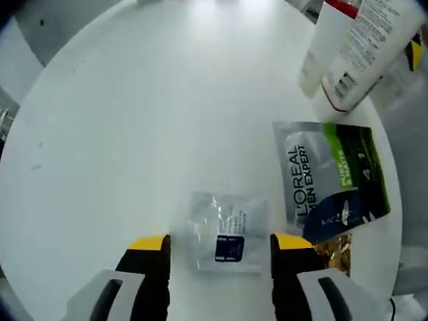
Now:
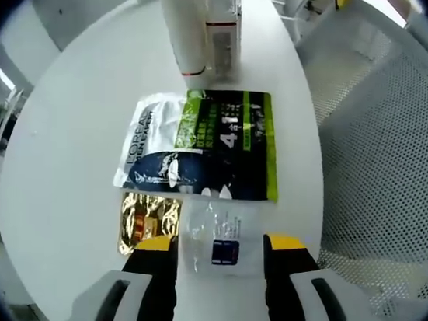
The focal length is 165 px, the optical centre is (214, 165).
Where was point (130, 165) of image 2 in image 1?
[304, 216]
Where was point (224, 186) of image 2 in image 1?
[369, 211]
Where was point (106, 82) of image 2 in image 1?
[177, 92]
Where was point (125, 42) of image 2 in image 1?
[165, 39]
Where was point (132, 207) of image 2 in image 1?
hidden
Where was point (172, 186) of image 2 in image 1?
[346, 224]
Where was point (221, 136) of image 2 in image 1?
[363, 171]
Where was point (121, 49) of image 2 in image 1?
[166, 47]
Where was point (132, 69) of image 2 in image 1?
[219, 77]
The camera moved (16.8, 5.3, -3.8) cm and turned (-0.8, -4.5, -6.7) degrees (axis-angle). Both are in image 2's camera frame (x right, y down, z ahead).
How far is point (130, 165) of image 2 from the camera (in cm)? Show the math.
Match in image 1: (304, 216)
Lens distortion: too large to triangulate
Depth ≈ 15.5 cm
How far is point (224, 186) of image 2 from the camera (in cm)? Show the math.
Match in image 1: (369, 211)
Lens distortion: too large to triangulate
Depth ≈ 14.1 cm
